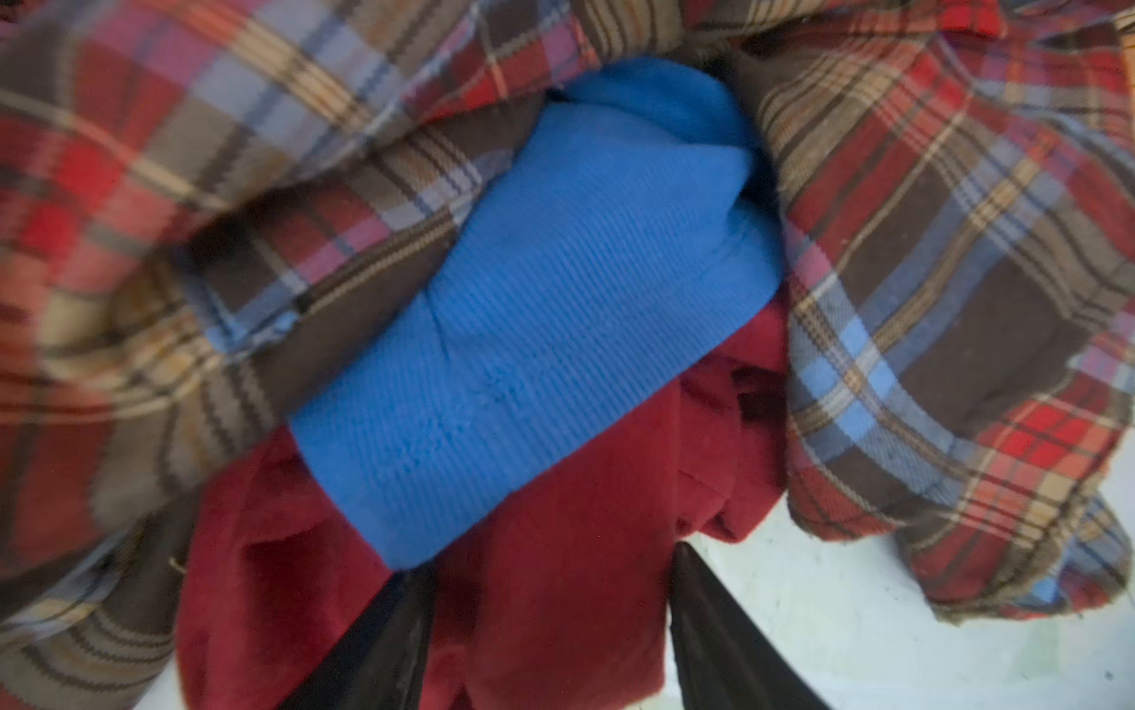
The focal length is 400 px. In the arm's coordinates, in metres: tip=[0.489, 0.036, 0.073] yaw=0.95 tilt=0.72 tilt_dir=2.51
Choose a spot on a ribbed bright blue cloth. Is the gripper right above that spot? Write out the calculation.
Ribbed bright blue cloth: pixel (553, 294)
Spot straight below the gripper: (550, 573)
Offset right in the image ≈ 0.000 m
Offset up in the image ≈ 0.054 m
Image right, in the arm's axes = (cos(yaw), sin(yaw)) = (cos(0.95), sin(0.95)) = (0.582, 0.813)
Image up, in the arm's axes = (-sin(yaw), cos(yaw)) = (-0.813, 0.582)
Move = offset right · image right + offset up · image up = 0.000 · (0.582, 0.813) + 0.054 · (-0.813, 0.582) = (-0.044, 0.031) m
New position = tip + move = (0.489, 0.036) + (-0.044, 0.031) = (0.445, 0.067) m
Distance to move = √((-0.044)² + 0.031²) = 0.054 m
Lined up (within 0.02 m)? 0.054 ≥ 0.02, so no
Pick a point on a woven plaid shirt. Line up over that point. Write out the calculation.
Woven plaid shirt: pixel (933, 246)
Spot straight below the gripper: (550, 573)
Offset right in the image ≈ 0.095 m
Offset up in the image ≈ 0.072 m
Image right, in the arm's axes = (cos(yaw), sin(yaw)) = (cos(0.95), sin(0.95)) = (0.582, 0.813)
Image up, in the arm's axes = (-sin(yaw), cos(yaw)) = (-0.813, 0.582)
Move = offset right · image right + offset up · image up = 0.095 · (0.582, 0.813) + 0.072 · (-0.813, 0.582) = (-0.003, 0.119) m
New position = tip + move = (0.489, 0.036) + (-0.003, 0.119) = (0.486, 0.155) m
Distance to move = √((-0.003)² + 0.119²) = 0.119 m
Already lined up (within 0.02 m)? 0.119 ≥ 0.02, so no
